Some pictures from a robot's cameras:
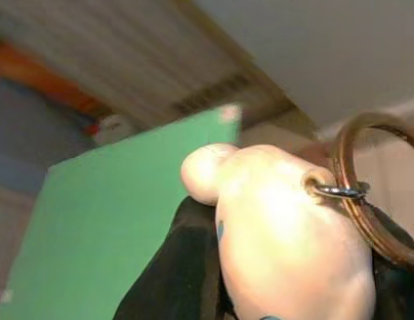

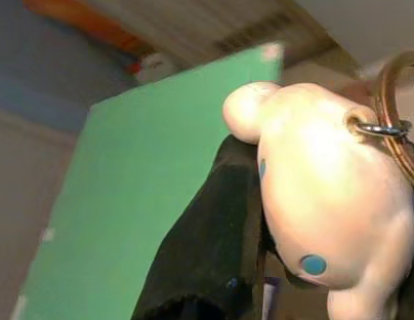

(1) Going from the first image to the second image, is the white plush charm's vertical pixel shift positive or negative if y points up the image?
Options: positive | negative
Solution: positive
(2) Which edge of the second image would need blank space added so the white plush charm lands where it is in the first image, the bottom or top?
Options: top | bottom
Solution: top
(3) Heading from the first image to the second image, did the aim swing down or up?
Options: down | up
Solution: down
